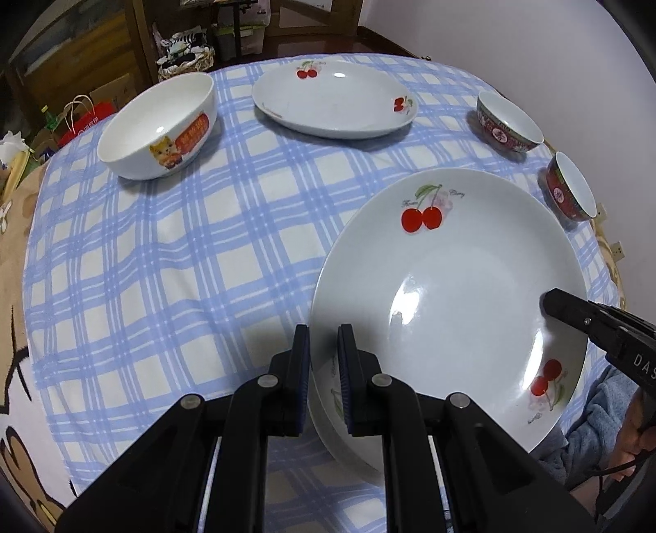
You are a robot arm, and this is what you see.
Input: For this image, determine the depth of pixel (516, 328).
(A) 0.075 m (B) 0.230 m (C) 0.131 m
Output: (C)
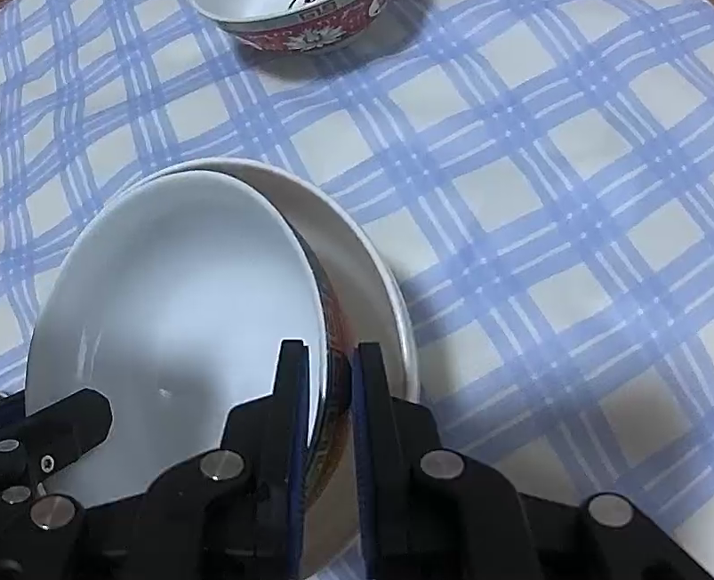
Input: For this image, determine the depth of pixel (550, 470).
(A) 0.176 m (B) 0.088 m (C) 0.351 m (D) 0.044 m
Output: (A)
